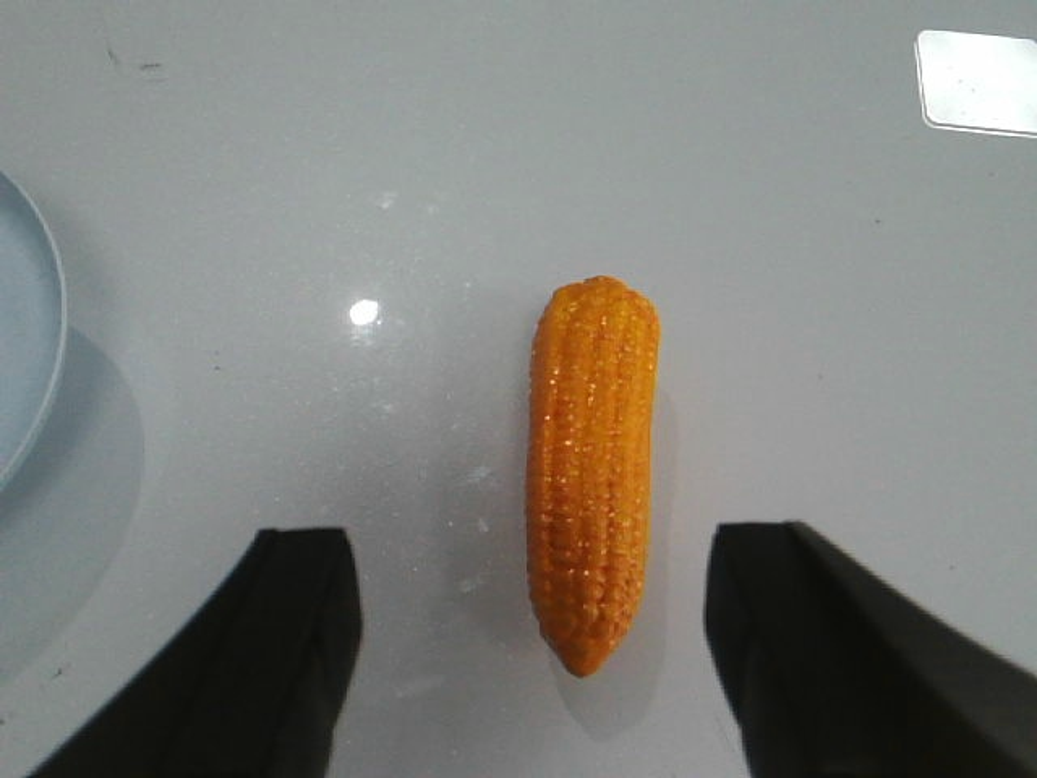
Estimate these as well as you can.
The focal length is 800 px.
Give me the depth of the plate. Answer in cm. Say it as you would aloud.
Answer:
thirty-three centimetres
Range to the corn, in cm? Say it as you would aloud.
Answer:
twenty-eight centimetres
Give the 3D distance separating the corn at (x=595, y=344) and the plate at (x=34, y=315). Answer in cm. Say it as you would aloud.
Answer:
twenty-three centimetres
